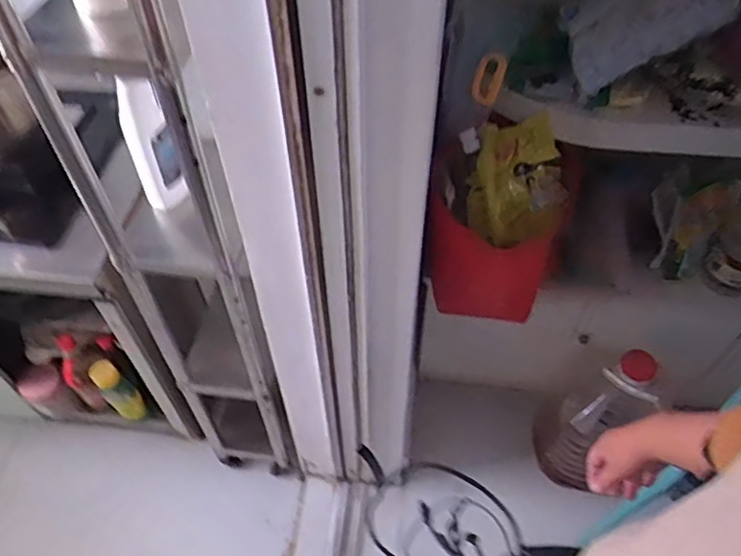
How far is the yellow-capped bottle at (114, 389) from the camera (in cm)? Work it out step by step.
Opposite edges: (91, 364), (145, 419)
Actual size ≈ 18.1 cm
Size in pixels = √((145 − 91)² + (419 − 364)²) = 77 px
Focal length ≈ 600 px
Depth = focal length × actual size ÷ size in pixels = 600 × 18.1 ÷ 77 = 141.0 cm
